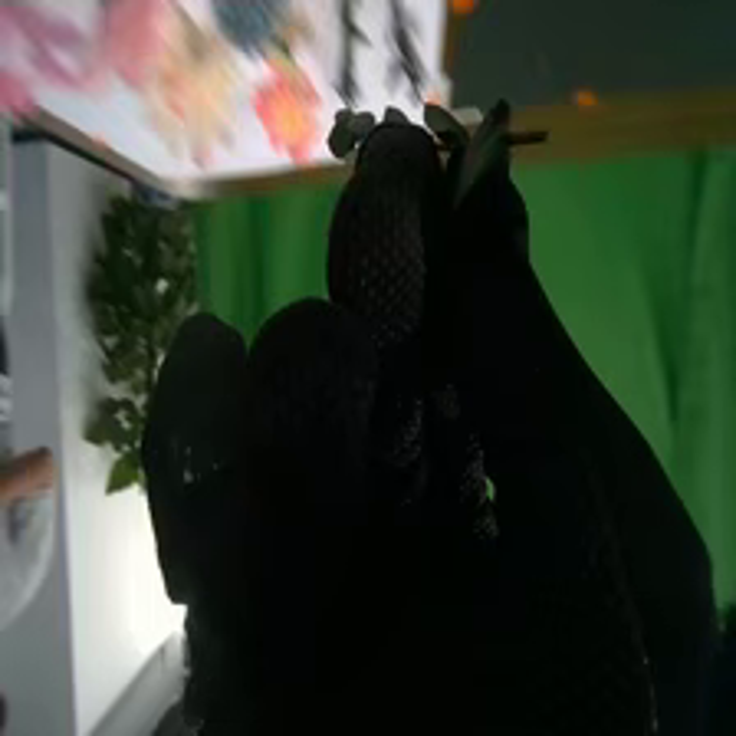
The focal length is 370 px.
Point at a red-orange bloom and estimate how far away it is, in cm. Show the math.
Location: (287, 113)
Edges: (257, 111), (320, 111)
Span in pixels = 320 - 257 = 63 px
Physical span: about 4.9 cm
Depth = focal length * physical span / span in pixels = 370 * 4.9 / 63 = 28.8 cm
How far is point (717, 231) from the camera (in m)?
1.072
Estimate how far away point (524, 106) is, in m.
0.318
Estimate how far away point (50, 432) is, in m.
2.509
